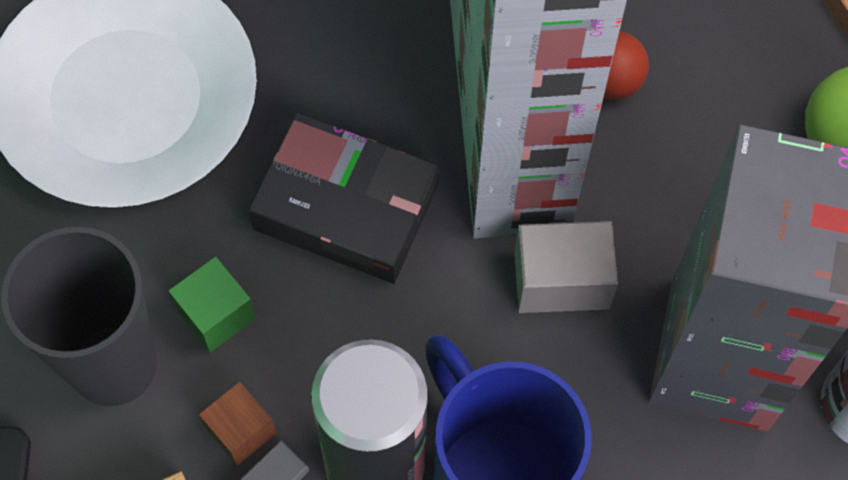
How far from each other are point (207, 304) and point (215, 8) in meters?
0.19

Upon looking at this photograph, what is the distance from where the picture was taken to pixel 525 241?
0.85m

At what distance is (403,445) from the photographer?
723 mm

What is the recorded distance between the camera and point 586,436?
2.449 feet

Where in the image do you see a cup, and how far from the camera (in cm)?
(82, 311), 84.0 cm

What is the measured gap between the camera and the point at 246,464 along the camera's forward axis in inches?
33.14

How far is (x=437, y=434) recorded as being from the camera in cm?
74.6

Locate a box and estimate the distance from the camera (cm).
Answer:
(345, 197), 87.0 cm

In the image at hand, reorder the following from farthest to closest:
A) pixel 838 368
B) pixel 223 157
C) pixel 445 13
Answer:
pixel 445 13, pixel 223 157, pixel 838 368

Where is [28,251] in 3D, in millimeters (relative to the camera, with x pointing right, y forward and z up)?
(-192, 764, -6)

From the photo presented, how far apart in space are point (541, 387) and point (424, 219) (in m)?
0.16

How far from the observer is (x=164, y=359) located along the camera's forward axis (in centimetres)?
86.4

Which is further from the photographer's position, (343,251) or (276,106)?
(276,106)

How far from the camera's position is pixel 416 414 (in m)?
0.72

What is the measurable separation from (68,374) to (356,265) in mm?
176

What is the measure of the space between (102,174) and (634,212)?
30.4cm

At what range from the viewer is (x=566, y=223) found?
2.794 feet

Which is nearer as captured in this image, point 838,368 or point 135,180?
point 838,368

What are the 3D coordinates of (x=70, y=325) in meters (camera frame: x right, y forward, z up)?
(-0.189, 0.840, -0.046)
